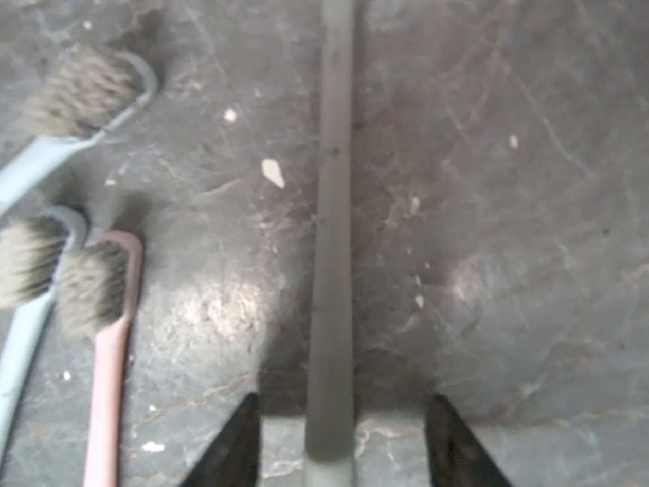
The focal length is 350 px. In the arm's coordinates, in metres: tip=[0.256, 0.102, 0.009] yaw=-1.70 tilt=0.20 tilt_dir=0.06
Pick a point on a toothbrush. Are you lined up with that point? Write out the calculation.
Toothbrush: at (102, 87)
Going straight down, the gripper lands at: (352, 409)
Gap right in the image: about -0.049 m
Gap up in the image: about 0.078 m
Image right, in the arm's axes = (cos(yaw), sin(yaw)) = (cos(-1.70), sin(-1.70)) = (-0.129, -0.992)
Image up, in the arm's axes = (-sin(yaw), cos(yaw)) = (0.992, -0.129)
Move = gap right * image right + gap up * image up = -0.049 * (-0.129, -0.992) + 0.078 * (0.992, -0.129) = (0.084, 0.039) m
New position = tip + move = (0.256, 0.102) + (0.084, 0.039) = (0.340, 0.141) m
Distance to move = sqrt(0.084^2 + 0.039^2) = 0.093 m
Lined up (within 0.02 m)? 0.093 >= 0.02, so no
